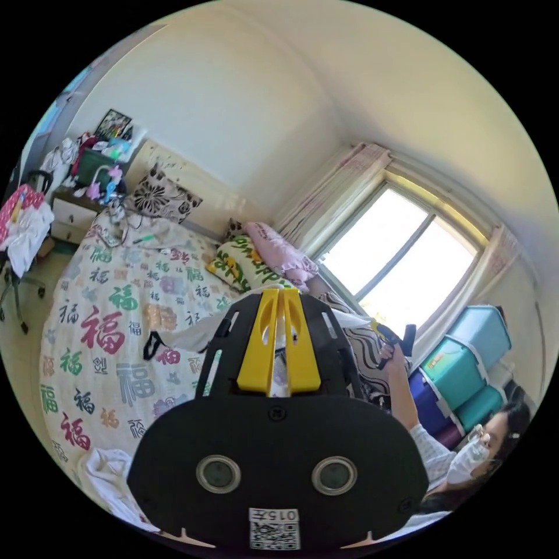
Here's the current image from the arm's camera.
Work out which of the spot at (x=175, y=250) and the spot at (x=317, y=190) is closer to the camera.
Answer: For the spot at (x=175, y=250) versus the spot at (x=317, y=190), closer to the camera is the spot at (x=175, y=250).
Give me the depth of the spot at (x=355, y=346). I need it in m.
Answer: From the viewpoint of this photo, the spot at (x=355, y=346) is 1.64 m away.
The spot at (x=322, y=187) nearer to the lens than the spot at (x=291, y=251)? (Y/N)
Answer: N
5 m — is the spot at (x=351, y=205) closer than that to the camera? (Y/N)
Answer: Y
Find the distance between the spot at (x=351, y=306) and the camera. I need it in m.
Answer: From where the picture was taken, the spot at (x=351, y=306) is about 2.25 m away.
